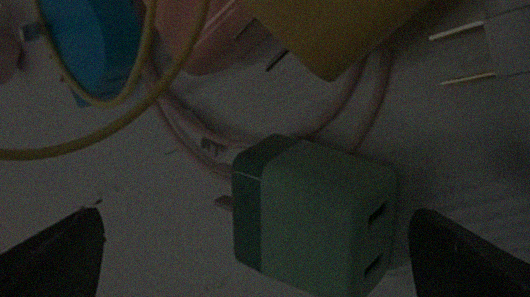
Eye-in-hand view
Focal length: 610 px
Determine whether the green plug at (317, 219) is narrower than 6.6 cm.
yes
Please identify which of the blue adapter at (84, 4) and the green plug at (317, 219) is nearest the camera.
the green plug
